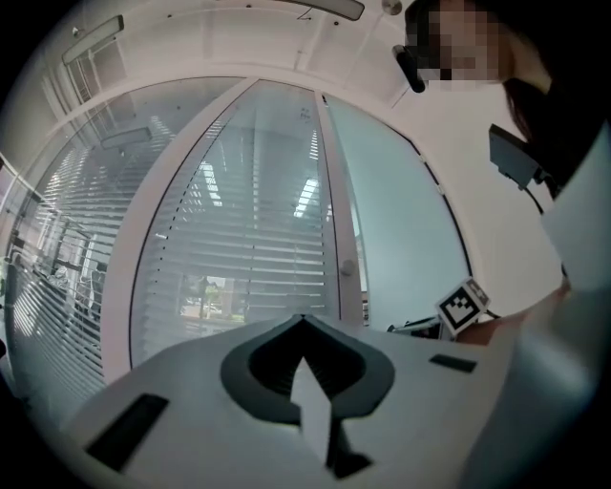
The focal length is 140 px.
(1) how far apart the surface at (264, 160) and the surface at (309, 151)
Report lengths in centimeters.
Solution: 15.4 centimeters
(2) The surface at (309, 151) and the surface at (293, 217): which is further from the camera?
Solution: It would be the surface at (309, 151).
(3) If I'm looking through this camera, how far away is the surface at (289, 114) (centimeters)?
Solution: Roughly 47.6 centimeters.
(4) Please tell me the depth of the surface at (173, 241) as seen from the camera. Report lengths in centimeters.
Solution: I'd say 21.6 centimeters.
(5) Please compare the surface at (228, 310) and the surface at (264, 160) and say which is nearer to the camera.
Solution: the surface at (228, 310)
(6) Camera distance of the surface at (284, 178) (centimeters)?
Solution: The camera is 34.0 centimeters from the surface at (284, 178).
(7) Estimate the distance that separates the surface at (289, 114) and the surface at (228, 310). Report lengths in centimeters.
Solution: They're about 70.8 centimeters apart.
